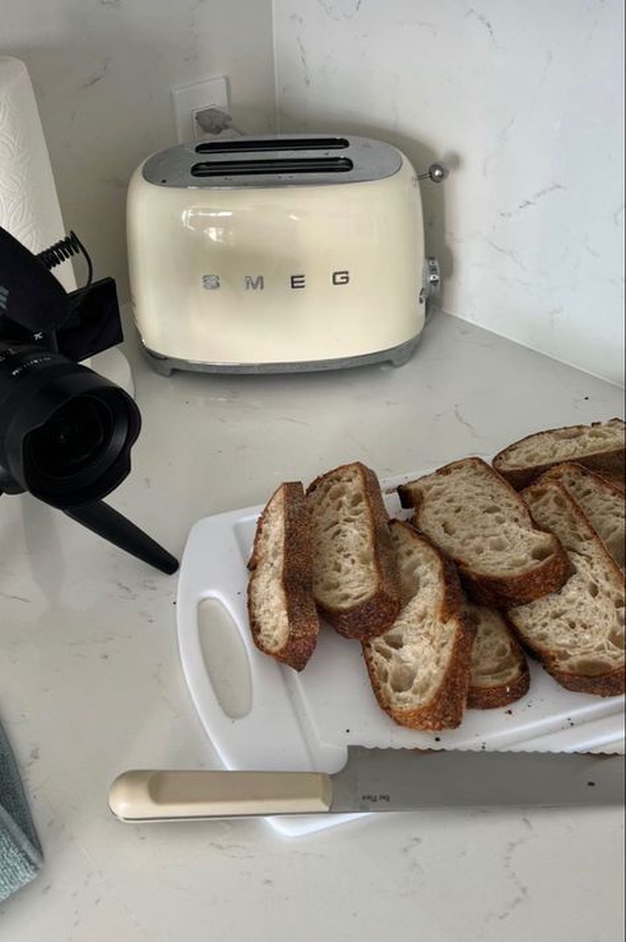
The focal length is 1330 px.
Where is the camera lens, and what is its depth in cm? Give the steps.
Pixel: (70, 437)
Endpoints: (33, 469), (108, 407)
Span in pixels = √((108 - 33)² + (469 - 407)²) = 97 px
Actual span ≈ 6.9 cm
Depth = focal length × actual span / span in pixels = 1330 × 6.9 / 97 = 94.6 cm
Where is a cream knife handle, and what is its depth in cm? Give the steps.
Pixel: (217, 793)
Endpoints: (108, 796), (330, 790)
Span in pixels = √((330 - 108)² + (796 - 790)²) = 222 px
Actual span ≈ 13.9 cm
Depth = focal length × actual span / span in pixels = 1330 × 13.9 / 222 = 83.3 cm
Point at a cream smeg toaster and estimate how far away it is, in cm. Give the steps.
Pixel: (278, 254)
Endpoints: (130, 259), (433, 259)
Span in pixels = 433 - 130 = 303 px
Actual span ≈ 26.9 cm
Depth = focal length × actual span / span in pixels = 1330 × 26.9 / 303 = 118.1 cm
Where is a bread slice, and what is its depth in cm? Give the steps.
Pixel: (424, 640)
Endpoints: (421, 537), (421, 727)
Span in pixels = 727 - 537 = 190 px
Actual span ≈ 13.0 cm
Depth = focal length × actual span / span in pixels = 1330 × 13.0 / 190 = 91.0 cm
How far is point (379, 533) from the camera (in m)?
0.974
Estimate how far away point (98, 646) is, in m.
0.984
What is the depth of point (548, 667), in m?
0.887
